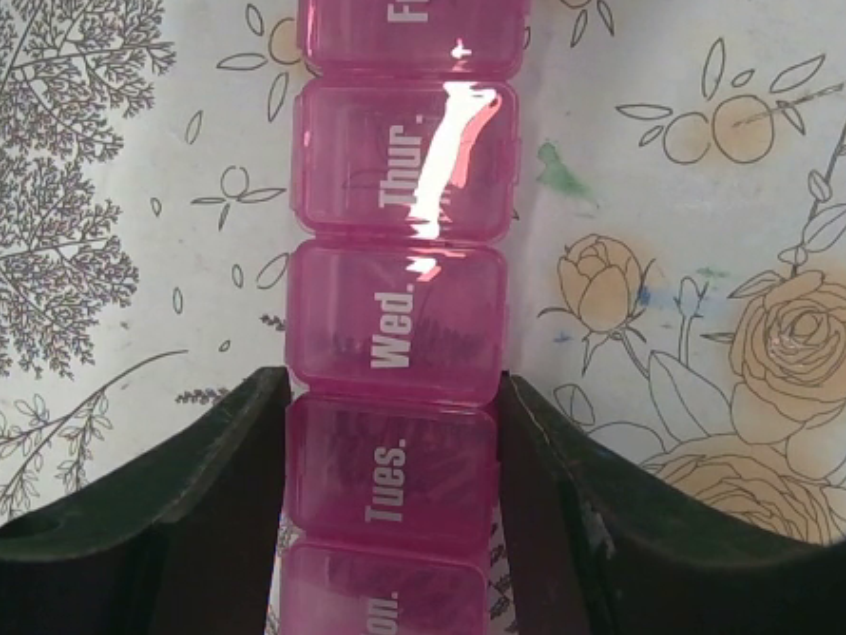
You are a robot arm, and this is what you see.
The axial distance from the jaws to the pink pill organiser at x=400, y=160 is 1.9cm.
